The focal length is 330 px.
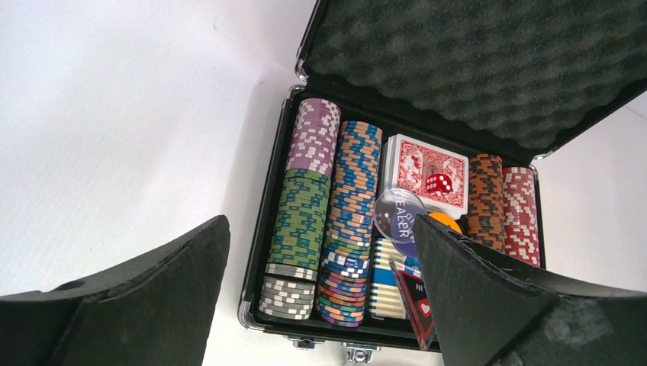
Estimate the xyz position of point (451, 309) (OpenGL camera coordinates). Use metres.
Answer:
(0.041, -0.041, -0.107)

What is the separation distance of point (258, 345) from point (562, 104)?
1.172 ft

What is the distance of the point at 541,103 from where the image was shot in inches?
12.55

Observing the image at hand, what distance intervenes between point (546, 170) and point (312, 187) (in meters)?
0.35

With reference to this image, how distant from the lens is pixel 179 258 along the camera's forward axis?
0.322ft

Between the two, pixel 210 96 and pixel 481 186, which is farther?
pixel 481 186

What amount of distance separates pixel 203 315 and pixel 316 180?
160mm

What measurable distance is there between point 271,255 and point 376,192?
4.64 inches

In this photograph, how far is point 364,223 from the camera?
270mm

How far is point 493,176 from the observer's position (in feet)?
1.09

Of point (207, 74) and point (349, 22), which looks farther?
point (207, 74)

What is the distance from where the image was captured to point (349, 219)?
267mm

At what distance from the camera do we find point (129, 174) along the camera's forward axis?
0.26 metres

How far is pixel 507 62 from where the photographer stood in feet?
0.93

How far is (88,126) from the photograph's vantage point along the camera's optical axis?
259 mm

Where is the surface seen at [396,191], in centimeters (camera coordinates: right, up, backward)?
(6.6, -0.7, -30.3)
